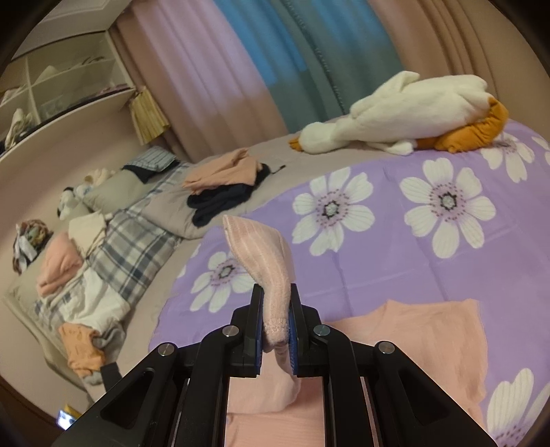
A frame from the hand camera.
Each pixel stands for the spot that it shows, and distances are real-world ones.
<question>Compute the norm of the vector from the spot at x=402, y=330 to the spot at x=393, y=102.</question>
<answer>~20.1 inches.</answer>
<question>Along the viewing direction, how far away is the spot at x=155, y=228?</question>
<answer>~33.2 inches.</answer>
<question>the depth at the spot at x=312, y=84?</question>
<answer>~38.3 inches.</answer>
<question>10 inches: is the spot at x=117, y=331 farther than that from the camera?</question>
<answer>Yep.</answer>
<question>Of the spot at x=402, y=330 and the spot at x=418, y=82, which one is farther from the camera?</question>
<answer>The spot at x=418, y=82.</answer>
<question>What distance separates the spot at x=142, y=324 from the camera?</question>
<answer>~21.2 inches.</answer>
<question>The spot at x=393, y=102 is how far from the camera?</question>
<answer>~15.5 inches.</answer>
